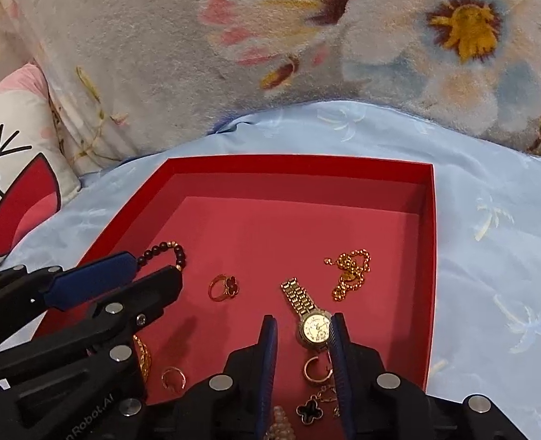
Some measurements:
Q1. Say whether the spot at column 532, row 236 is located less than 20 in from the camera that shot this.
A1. yes

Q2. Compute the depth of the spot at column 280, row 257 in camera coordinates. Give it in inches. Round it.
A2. 9 in

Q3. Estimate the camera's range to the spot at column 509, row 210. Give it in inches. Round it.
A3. 7 in

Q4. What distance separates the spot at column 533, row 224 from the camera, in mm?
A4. 173 mm

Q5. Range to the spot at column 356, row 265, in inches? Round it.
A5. 8 in

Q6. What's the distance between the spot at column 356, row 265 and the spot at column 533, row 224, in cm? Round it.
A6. 16 cm

